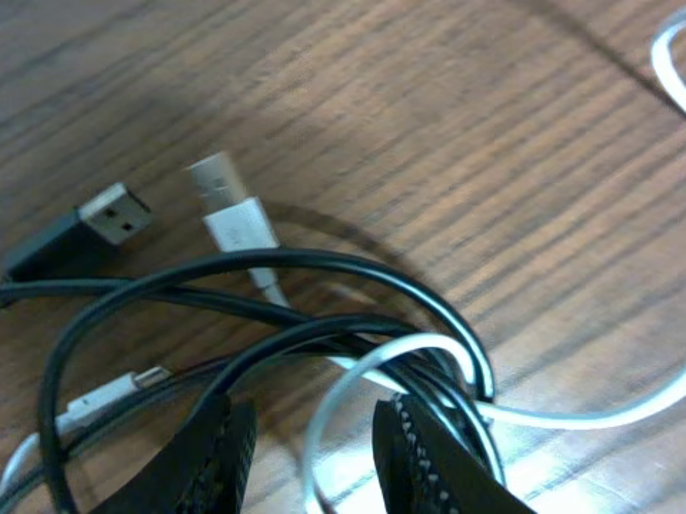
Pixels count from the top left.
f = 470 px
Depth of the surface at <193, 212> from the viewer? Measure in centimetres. roughly 12.2 cm
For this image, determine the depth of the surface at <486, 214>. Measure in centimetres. roughly 13.0 cm
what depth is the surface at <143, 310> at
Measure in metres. roughly 0.119 m
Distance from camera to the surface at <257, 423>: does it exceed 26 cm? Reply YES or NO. NO
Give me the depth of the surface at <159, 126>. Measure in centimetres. roughly 12.2 cm
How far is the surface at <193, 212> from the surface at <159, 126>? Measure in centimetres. roughly 2.5 cm
